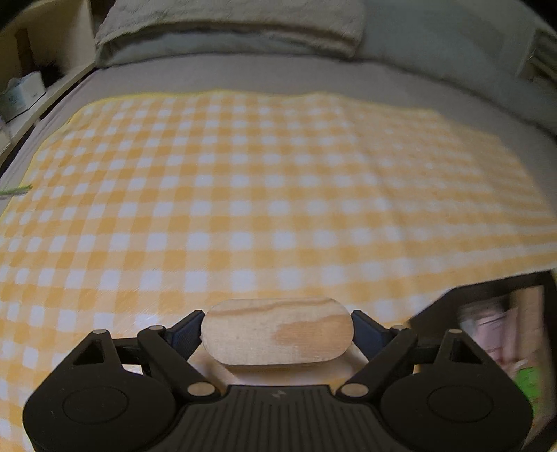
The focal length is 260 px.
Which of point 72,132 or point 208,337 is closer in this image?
point 208,337

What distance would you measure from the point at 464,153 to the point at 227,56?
0.552 m

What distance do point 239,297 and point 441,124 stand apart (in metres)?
0.472

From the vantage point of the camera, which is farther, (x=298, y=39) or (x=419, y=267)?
(x=298, y=39)

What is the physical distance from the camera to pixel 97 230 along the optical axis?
0.199 metres

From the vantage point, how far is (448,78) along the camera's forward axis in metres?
0.589

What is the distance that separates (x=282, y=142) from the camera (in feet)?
0.976

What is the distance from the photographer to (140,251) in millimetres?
198

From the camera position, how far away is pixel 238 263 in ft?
0.684

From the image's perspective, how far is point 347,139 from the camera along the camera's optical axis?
31.1cm

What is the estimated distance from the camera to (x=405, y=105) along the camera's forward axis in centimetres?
41.4

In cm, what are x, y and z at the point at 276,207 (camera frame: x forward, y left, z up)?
(24.4, 0.1, 4.4)

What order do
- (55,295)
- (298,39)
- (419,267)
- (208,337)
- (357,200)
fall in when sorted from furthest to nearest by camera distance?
(298,39), (357,200), (419,267), (55,295), (208,337)

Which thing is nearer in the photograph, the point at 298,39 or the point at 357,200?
the point at 357,200

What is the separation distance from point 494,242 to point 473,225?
0.039 metres

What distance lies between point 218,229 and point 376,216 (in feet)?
0.512

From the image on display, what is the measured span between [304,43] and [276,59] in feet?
0.383

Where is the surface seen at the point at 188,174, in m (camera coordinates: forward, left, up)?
(0.252, 0.093, 0.084)

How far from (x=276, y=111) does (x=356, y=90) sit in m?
0.208

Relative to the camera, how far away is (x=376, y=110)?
370mm

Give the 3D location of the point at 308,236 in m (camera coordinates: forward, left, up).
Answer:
(0.230, -0.027, 0.015)

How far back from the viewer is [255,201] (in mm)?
245

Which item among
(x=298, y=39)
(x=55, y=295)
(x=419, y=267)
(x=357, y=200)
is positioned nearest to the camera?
(x=55, y=295)
